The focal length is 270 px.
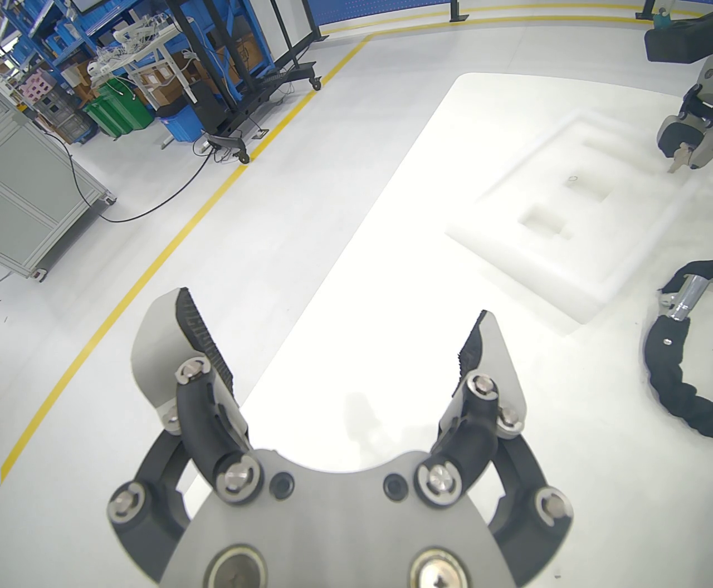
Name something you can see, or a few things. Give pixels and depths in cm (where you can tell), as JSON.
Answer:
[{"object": "foam tray", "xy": [614, 233], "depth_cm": 27.8}, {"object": "chain", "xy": [667, 368]}]

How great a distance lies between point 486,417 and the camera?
7.6 cm

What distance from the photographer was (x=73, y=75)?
3.046 meters

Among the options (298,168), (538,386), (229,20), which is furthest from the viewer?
(229,20)

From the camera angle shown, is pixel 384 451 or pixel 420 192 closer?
pixel 384 451

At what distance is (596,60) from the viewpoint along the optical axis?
145.2 cm

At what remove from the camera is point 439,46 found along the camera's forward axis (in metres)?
2.068

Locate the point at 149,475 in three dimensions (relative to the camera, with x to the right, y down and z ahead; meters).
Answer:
(-0.056, 0.051, 0.074)

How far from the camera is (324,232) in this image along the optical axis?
130.1 centimetres

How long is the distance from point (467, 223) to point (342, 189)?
1.207 meters

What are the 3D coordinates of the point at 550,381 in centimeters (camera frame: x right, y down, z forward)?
(21.0, 8.3, 25.9)

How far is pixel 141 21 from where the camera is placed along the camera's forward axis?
59.55 inches

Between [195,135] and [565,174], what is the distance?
3.006 meters

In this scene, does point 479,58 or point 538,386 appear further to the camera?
point 479,58

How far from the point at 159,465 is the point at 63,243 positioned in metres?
3.086

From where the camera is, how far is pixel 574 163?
0.346 meters

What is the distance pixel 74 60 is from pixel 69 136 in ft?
4.216

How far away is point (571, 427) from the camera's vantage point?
23.6 cm
